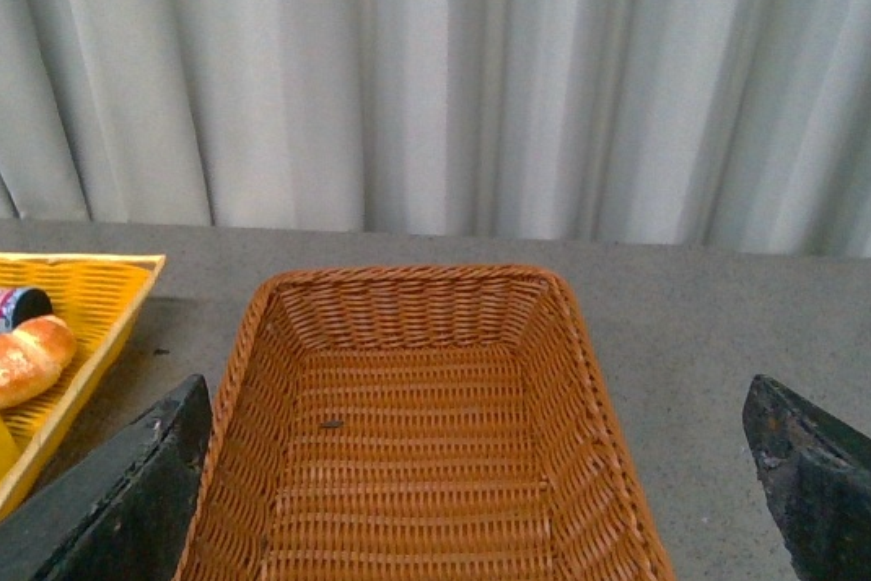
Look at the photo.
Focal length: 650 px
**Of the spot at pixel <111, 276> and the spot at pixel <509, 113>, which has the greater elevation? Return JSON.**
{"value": "spot at pixel <509, 113>"}

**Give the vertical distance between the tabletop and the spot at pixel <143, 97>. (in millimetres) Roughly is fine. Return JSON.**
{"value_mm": 156}

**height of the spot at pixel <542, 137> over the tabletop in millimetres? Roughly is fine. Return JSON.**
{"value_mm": 109}

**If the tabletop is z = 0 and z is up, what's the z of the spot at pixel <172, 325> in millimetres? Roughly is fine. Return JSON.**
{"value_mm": 0}

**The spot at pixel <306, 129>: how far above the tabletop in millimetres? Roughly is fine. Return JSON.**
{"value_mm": 121}

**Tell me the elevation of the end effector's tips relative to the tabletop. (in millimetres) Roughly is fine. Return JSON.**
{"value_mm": 270}

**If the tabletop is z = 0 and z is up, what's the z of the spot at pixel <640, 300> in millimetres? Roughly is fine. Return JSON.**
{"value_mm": 0}

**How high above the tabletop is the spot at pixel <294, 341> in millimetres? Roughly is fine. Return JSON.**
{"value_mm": 26}

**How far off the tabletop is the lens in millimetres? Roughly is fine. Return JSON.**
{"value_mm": 339}

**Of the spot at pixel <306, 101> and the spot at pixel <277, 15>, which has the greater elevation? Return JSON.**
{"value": "spot at pixel <277, 15>"}

